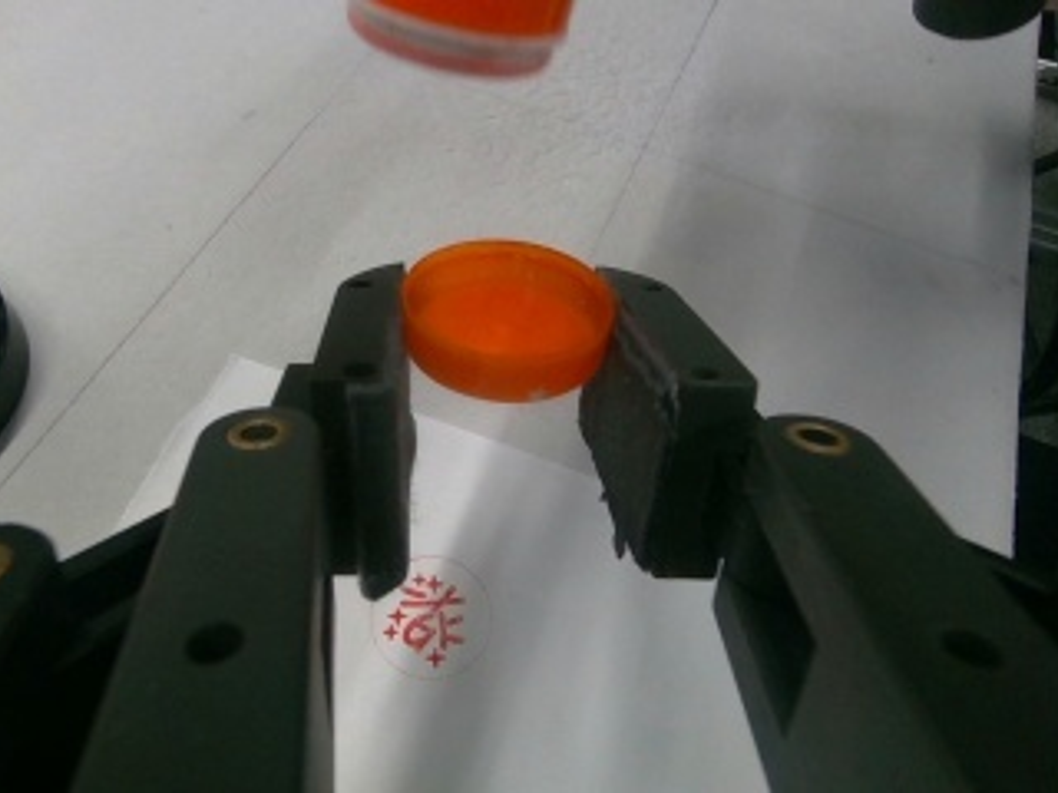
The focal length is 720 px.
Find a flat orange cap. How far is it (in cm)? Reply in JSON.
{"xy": [510, 312], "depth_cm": 8.4}
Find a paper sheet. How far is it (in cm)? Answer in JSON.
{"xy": [527, 659], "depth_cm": 13.8}
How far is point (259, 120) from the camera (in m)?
0.212
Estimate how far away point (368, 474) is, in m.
0.074
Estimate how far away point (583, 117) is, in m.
0.219
